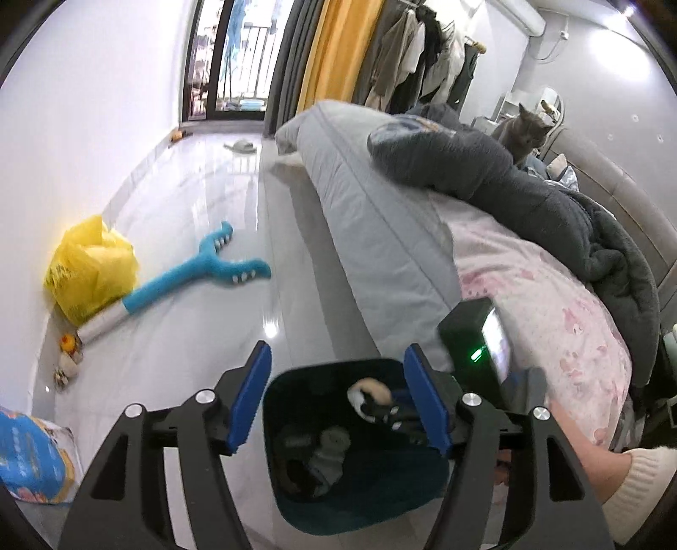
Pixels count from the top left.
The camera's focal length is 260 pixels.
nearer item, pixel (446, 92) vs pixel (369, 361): pixel (369, 361)
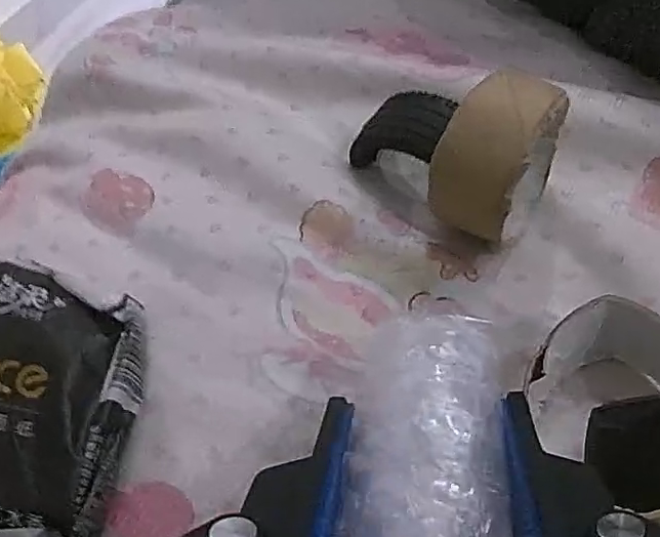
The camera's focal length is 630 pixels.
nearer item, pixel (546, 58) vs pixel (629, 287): pixel (629, 287)
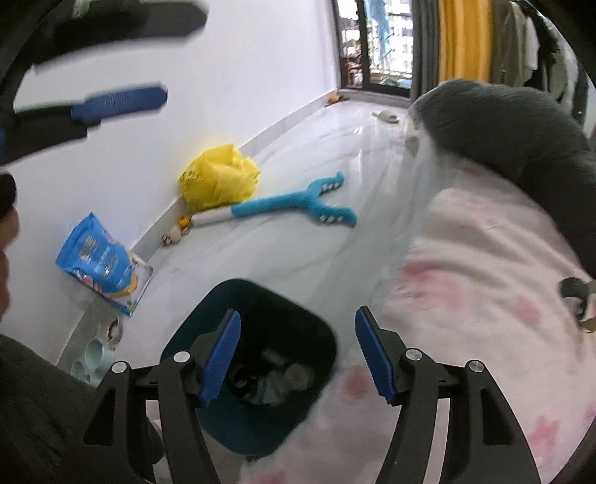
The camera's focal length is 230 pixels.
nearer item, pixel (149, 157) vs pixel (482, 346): pixel (482, 346)
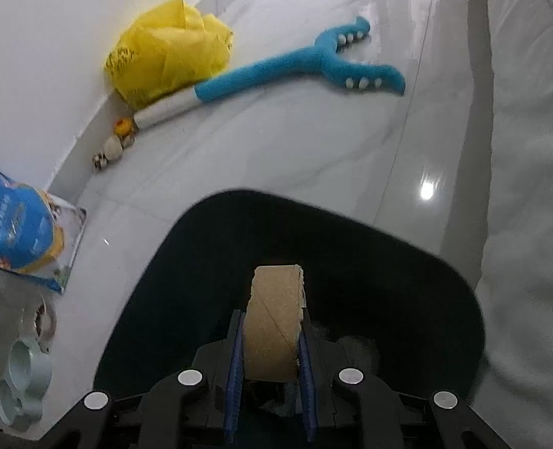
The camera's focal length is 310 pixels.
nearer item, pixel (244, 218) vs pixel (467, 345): pixel (467, 345)
